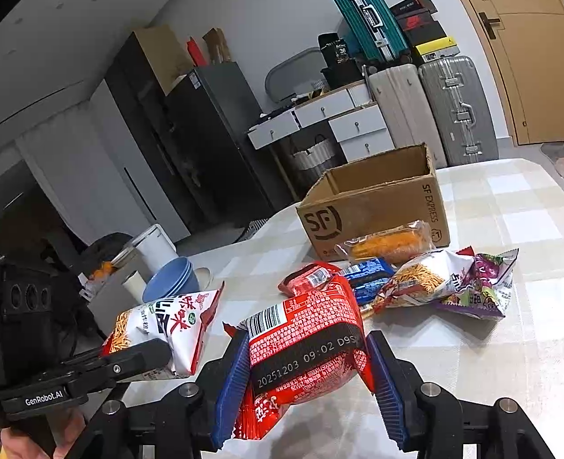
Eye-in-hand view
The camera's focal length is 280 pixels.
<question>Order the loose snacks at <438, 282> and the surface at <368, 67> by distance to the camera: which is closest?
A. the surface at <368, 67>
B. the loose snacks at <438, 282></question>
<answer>B.</answer>
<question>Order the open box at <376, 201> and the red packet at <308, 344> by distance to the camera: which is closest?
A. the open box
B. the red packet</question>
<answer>B.</answer>
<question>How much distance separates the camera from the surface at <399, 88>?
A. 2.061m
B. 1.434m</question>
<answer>B.</answer>
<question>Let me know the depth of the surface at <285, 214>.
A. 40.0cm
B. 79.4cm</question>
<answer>B.</answer>
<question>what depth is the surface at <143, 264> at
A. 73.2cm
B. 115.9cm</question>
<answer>B.</answer>
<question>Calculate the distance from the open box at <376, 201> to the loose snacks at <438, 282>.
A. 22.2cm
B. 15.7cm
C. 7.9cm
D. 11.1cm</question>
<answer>B.</answer>
